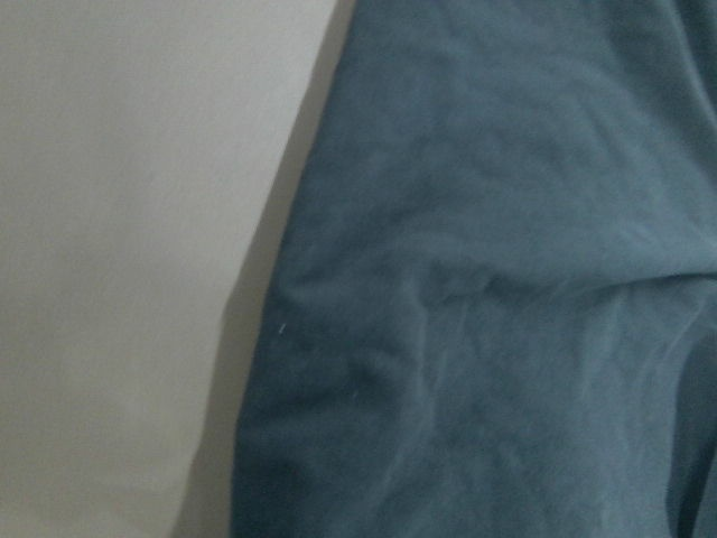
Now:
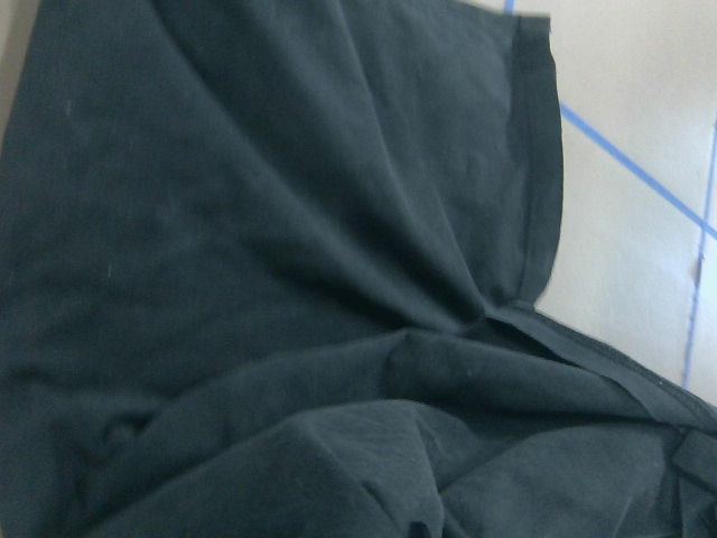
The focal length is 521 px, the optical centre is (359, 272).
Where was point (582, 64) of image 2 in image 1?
out of view
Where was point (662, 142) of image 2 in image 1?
out of view
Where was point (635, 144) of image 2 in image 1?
out of view
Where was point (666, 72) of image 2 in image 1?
out of view
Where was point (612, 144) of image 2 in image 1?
out of view
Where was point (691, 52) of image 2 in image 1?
out of view
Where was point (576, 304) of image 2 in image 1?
out of view
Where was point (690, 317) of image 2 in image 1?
out of view
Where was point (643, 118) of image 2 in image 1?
out of view
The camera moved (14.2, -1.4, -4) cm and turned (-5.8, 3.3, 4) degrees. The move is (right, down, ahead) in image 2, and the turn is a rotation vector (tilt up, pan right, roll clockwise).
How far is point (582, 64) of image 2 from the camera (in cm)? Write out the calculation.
Match in image 1: out of view, so can't triangulate
Depth by eye ≈ 47.1 cm
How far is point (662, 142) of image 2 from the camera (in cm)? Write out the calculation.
Match in image 1: out of view, so can't triangulate
Depth by eye ≈ 56.8 cm
